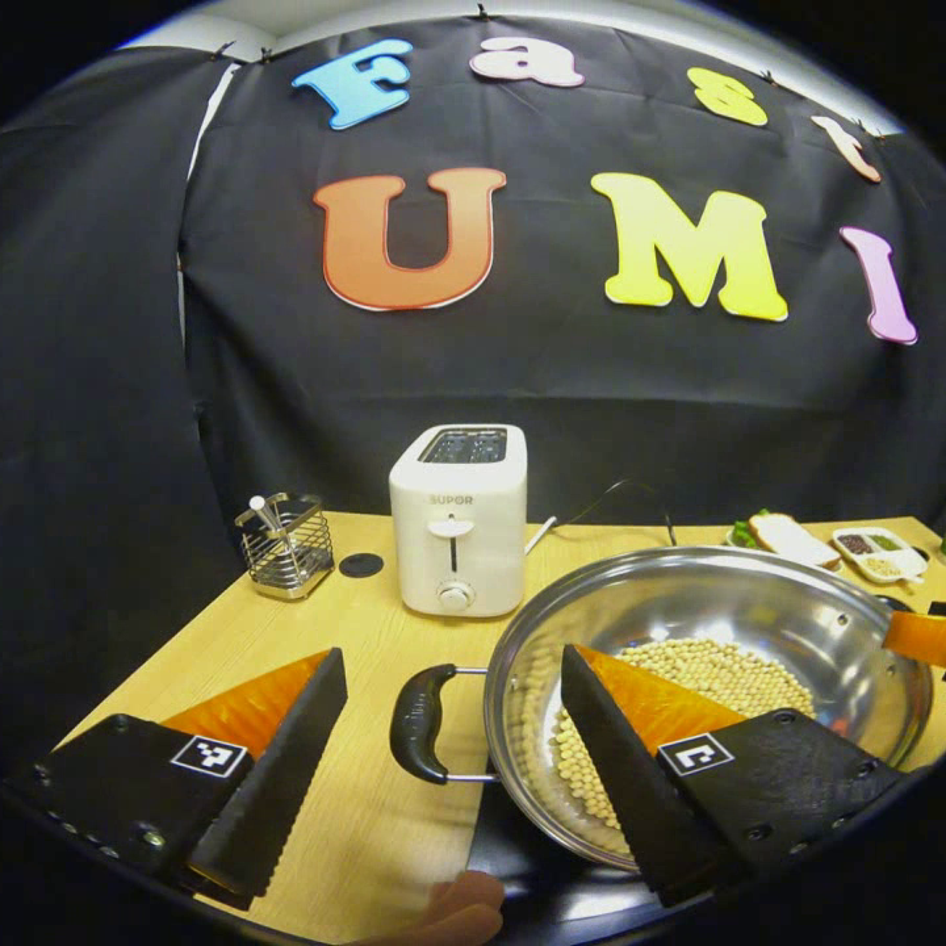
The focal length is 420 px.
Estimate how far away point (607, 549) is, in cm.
49.5
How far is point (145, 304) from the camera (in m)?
0.485
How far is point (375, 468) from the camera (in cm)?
67.5
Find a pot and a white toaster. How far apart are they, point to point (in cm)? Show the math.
Pot: at (736, 595), depth ~ 25.8 cm
White toaster: at (461, 468), depth ~ 34.9 cm
Gap across the image ~ 23.6 cm
Depth gap = 34.9 - 25.8 = 9.1 cm
Total distance = sqrt(gap across the image**2 + depth gap**2) = sqrt(23.6**2 + 9.1**2) = 25.3 cm
